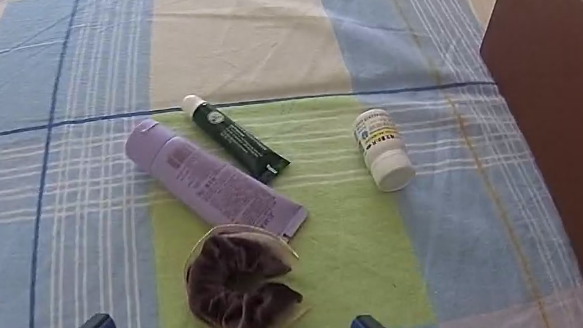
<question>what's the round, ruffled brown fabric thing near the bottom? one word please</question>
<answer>scrunchie</answer>
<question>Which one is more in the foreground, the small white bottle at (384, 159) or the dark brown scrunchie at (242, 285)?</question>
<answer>the dark brown scrunchie</answer>
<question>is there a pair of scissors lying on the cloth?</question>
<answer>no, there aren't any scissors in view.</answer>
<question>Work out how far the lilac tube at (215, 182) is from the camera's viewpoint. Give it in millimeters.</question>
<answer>roughly 281 millimeters</answer>
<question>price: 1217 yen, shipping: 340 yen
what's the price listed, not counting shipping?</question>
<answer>1217 yen</answer>
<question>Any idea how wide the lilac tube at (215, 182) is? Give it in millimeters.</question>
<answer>roughly 36 millimeters</answer>
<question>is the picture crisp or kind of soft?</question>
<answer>it's a bit soft, so the small print on the items is hard to read.</answer>
